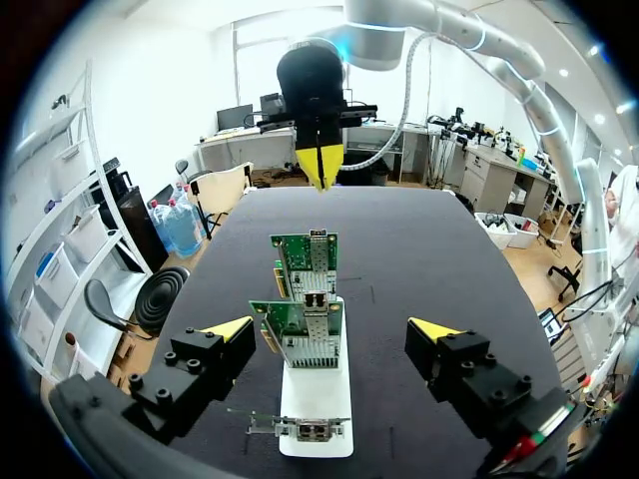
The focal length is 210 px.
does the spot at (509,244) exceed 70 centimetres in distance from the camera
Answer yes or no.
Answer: yes
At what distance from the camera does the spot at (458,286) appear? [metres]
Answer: approximately 0.318 metres
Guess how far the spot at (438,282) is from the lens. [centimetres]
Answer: approximately 33.0 centimetres
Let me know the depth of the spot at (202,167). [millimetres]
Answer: approximately 2323 millimetres
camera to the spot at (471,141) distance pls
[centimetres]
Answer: approximately 151.2 centimetres
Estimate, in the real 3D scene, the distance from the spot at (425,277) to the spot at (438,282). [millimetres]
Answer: approximately 26 millimetres
